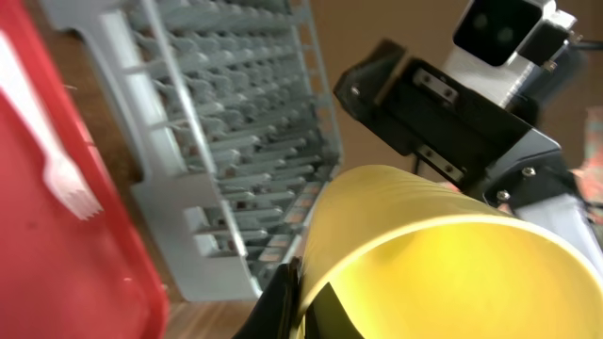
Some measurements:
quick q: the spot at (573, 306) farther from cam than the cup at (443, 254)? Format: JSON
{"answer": false}
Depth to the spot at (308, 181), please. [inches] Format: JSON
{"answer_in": 22}
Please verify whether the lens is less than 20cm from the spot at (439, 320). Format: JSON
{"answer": true}
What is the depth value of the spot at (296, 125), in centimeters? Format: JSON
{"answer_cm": 61}
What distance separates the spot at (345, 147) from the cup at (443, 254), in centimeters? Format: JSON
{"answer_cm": 64}
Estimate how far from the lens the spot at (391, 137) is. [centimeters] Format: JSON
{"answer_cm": 25}
